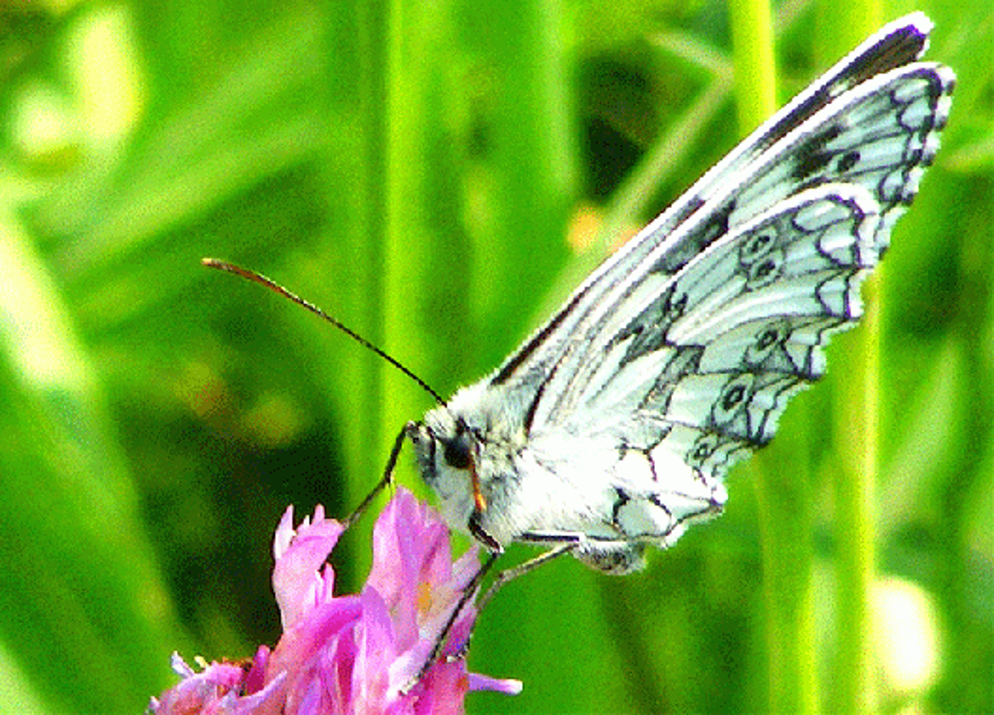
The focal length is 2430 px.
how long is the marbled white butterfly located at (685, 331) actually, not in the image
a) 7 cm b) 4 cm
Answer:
b) 4 cm
